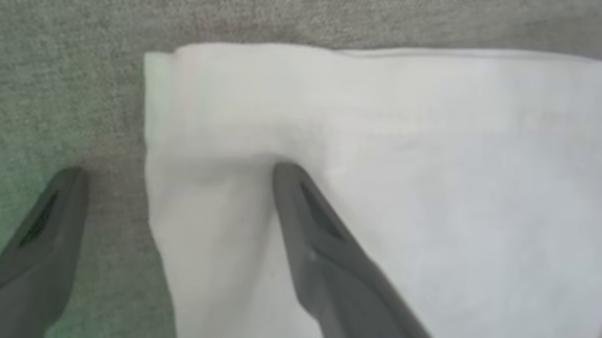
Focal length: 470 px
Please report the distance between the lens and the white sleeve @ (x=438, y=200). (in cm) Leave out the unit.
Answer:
11.6
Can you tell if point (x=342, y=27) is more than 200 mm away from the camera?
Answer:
No.
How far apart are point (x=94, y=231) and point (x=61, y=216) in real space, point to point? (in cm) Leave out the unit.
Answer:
1.7
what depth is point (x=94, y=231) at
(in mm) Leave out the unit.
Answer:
94
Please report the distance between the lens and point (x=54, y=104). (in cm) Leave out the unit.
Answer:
8.8
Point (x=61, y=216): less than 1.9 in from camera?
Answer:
No.
